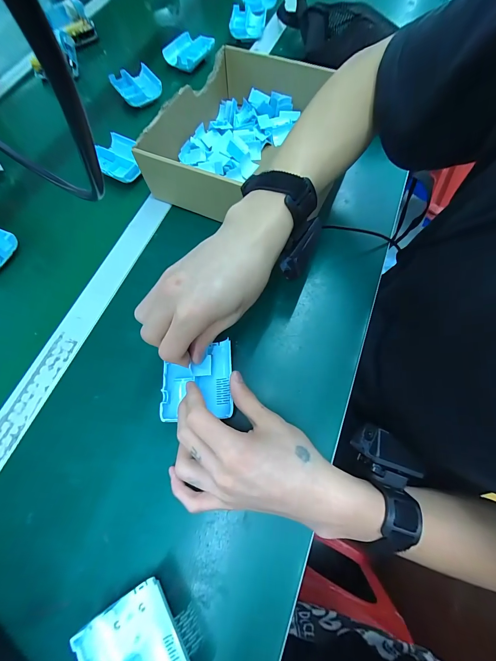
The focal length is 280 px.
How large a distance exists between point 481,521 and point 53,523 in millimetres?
386

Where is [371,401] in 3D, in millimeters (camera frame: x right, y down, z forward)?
(153, 88, 343)

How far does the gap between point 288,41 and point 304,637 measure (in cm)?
96.3

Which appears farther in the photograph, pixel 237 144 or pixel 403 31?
pixel 237 144

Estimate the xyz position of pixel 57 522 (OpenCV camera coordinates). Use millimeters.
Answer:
(-177, 179, 256)

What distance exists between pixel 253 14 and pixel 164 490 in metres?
0.840

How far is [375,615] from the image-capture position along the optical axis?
50.3 centimetres

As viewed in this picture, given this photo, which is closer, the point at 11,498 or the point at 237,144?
the point at 11,498

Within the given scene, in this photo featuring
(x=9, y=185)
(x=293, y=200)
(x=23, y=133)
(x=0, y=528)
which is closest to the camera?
(x=293, y=200)

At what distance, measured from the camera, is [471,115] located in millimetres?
205

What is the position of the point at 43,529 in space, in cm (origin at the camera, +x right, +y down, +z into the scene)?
(-18.8, 18.3, 25.5)

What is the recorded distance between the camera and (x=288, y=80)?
422mm

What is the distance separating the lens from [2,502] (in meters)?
0.263

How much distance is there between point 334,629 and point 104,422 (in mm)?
435

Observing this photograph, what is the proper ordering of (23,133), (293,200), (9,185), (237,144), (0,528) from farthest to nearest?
1. (23,133)
2. (9,185)
3. (237,144)
4. (0,528)
5. (293,200)

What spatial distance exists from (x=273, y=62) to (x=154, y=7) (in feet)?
1.801

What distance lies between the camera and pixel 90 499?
0.264m

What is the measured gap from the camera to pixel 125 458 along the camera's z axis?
0.909ft

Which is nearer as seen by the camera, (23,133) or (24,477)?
(24,477)

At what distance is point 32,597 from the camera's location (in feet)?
0.773

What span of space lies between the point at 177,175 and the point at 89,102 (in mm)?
443

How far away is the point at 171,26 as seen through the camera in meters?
0.674

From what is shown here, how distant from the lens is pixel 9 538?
252mm
